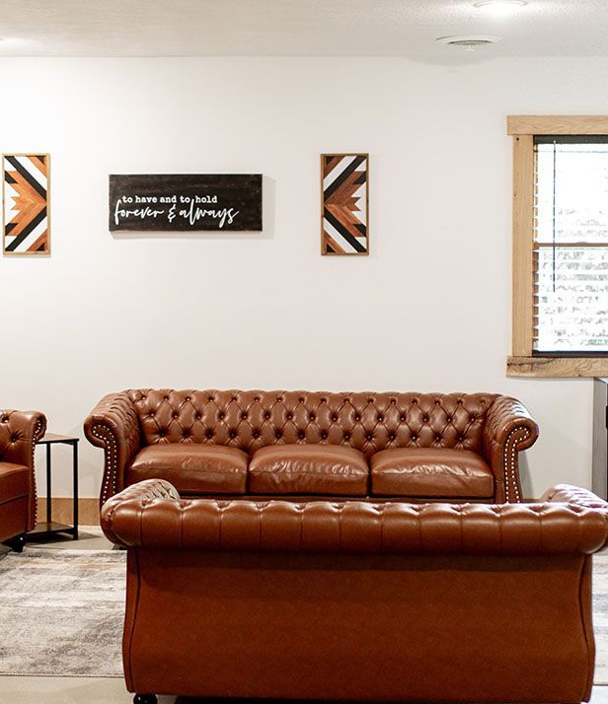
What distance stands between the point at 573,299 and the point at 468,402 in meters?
1.06

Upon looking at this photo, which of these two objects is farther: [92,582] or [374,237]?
[374,237]

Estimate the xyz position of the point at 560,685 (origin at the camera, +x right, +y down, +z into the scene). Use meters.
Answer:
(0.93, 1.20, 4.45)

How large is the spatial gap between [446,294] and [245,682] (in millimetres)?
4018

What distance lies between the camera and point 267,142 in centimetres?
804

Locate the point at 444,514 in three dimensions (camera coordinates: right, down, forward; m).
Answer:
(0.50, 0.57, 4.32)

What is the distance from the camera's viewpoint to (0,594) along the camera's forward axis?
21.2ft

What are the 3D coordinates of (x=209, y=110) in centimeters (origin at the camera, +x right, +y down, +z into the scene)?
(-62, -160, 804)

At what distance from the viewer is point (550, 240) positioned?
26.2ft

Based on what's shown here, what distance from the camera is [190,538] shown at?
14.5 ft

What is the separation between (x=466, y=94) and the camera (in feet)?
26.0

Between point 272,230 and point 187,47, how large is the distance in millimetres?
1307

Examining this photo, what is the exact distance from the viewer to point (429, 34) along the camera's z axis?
23.1 feet

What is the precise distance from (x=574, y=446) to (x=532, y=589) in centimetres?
377

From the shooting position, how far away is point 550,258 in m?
8.01

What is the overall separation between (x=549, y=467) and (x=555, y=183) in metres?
1.88

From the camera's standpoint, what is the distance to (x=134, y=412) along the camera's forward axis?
25.4 feet

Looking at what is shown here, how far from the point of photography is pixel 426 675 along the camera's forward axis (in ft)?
14.6

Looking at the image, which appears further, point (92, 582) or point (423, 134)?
point (423, 134)

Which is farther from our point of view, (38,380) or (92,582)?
(38,380)

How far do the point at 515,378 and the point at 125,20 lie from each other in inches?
133
